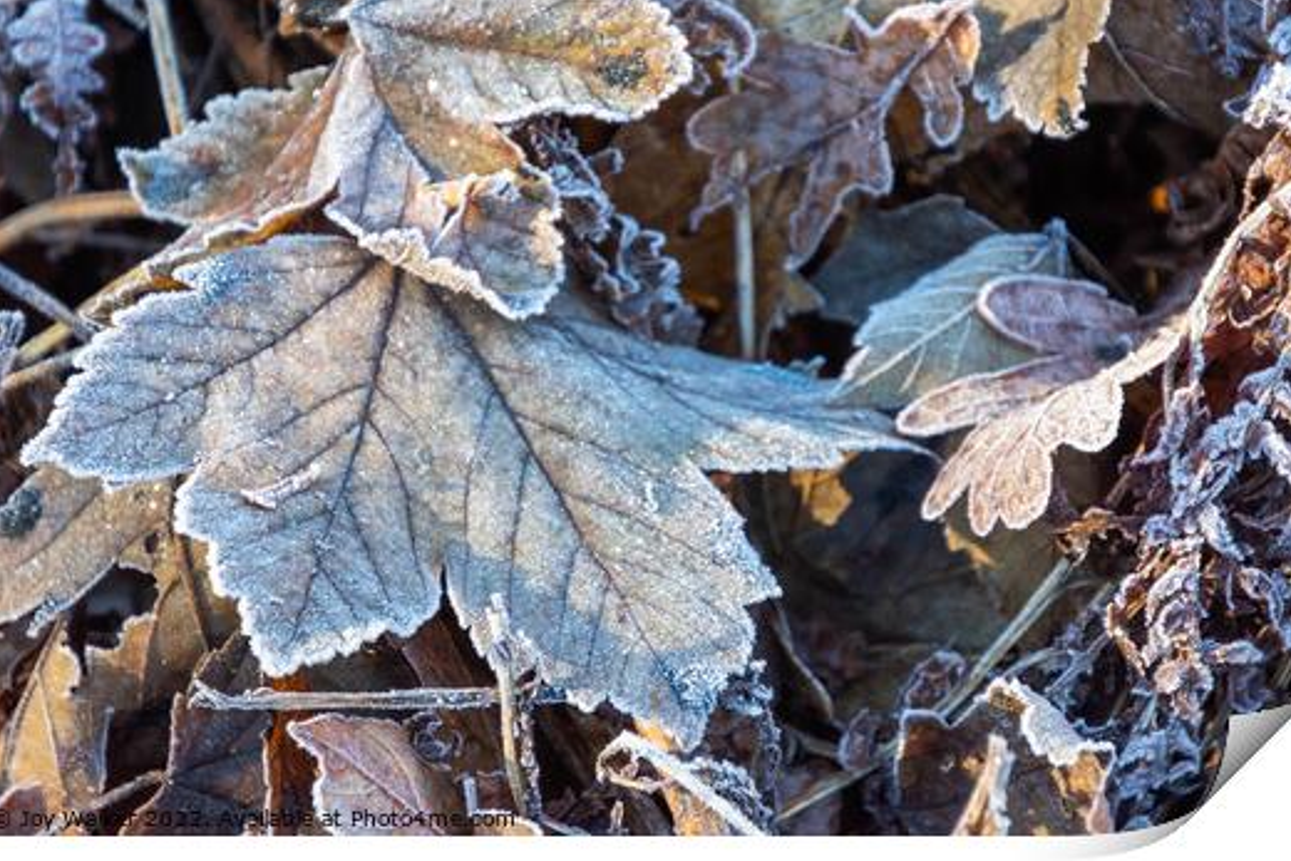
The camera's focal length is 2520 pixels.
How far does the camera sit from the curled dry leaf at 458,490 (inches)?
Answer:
I'd say 15.6in.
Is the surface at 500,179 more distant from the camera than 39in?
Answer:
No.
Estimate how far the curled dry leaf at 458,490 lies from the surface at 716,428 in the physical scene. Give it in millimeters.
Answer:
Estimated: 43mm.
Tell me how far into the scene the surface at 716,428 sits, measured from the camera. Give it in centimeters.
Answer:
It's about 40.5cm away.
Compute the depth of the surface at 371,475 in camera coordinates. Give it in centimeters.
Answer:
I'd estimate 39.1cm.
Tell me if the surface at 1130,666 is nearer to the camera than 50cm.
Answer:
Yes.
